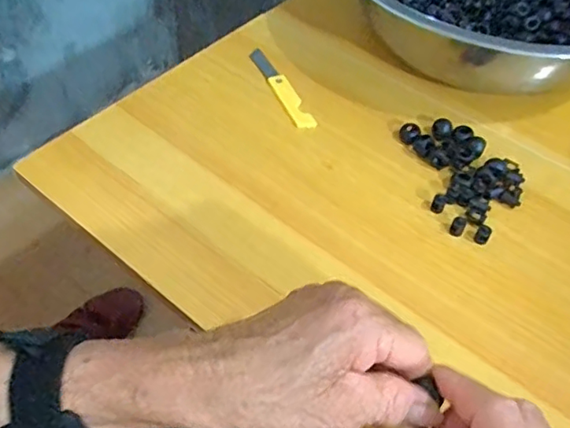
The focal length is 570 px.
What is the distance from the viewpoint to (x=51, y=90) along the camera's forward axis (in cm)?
112.3

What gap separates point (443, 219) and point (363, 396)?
0.667 feet

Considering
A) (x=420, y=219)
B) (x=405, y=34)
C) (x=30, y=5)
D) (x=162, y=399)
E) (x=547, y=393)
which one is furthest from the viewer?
(x=30, y=5)

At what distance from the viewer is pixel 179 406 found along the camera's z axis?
0.238 meters

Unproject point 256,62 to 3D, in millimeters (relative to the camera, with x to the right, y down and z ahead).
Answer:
(-27, -142, 532)

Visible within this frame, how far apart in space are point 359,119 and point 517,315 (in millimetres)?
211

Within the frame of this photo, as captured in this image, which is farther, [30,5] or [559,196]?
[30,5]

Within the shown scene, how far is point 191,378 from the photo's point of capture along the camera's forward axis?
0.240 meters

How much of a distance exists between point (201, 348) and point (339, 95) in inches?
12.96

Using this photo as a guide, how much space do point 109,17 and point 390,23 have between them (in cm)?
76.3

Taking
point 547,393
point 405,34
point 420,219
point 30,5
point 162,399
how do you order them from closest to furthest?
point 162,399, point 547,393, point 420,219, point 405,34, point 30,5

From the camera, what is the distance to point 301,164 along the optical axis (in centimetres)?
46.3

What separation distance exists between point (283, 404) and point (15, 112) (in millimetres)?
1044

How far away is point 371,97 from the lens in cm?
51.6

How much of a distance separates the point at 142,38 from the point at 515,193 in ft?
3.091

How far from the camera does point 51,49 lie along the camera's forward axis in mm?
1076

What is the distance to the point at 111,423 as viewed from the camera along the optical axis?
243mm

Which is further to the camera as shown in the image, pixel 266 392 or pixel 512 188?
pixel 512 188

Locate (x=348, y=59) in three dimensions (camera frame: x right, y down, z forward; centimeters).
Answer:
(6.0, -14.7, 53.9)

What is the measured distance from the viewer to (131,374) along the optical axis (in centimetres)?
23.7

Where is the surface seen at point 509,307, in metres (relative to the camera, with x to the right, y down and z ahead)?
(0.153, 0.063, 0.385)

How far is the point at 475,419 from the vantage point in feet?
0.802

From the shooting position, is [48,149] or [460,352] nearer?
[460,352]
